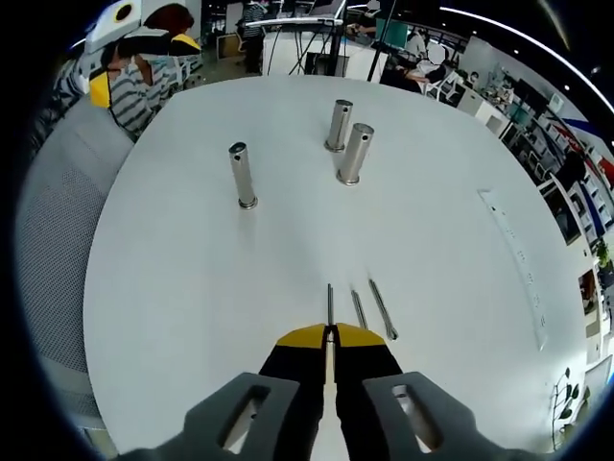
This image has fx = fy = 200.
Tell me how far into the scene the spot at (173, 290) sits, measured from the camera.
12.9 cm
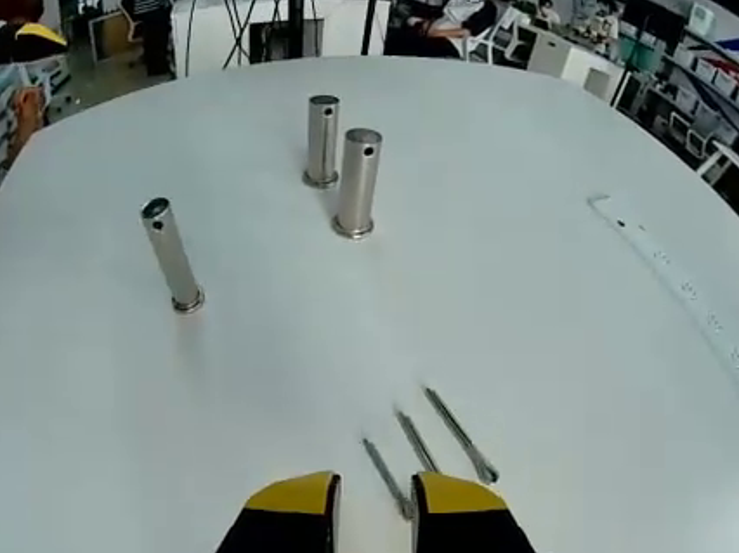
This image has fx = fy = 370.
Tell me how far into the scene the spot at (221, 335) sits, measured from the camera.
16.6 cm
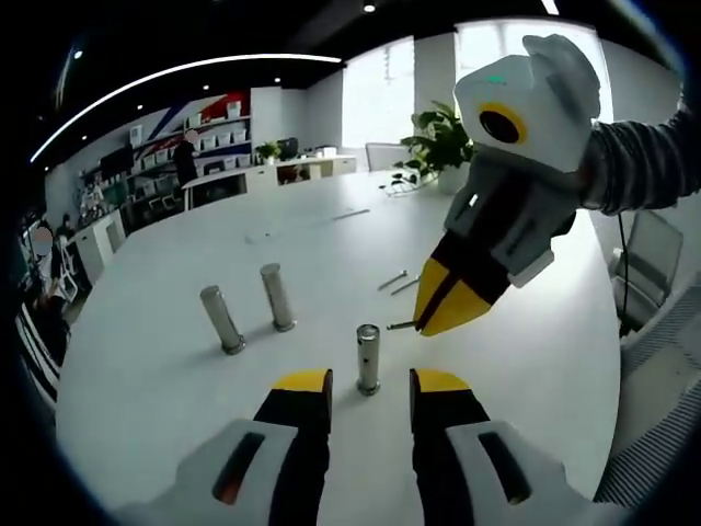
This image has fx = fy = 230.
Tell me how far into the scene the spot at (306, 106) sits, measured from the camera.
452.8 cm
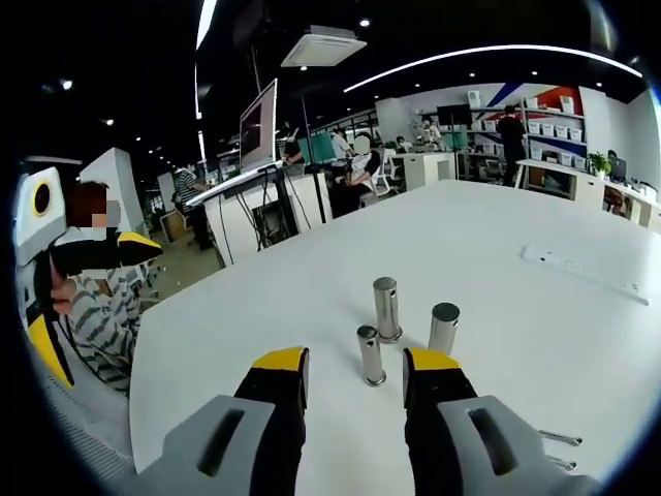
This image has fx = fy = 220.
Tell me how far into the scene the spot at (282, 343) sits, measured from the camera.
21.1 cm
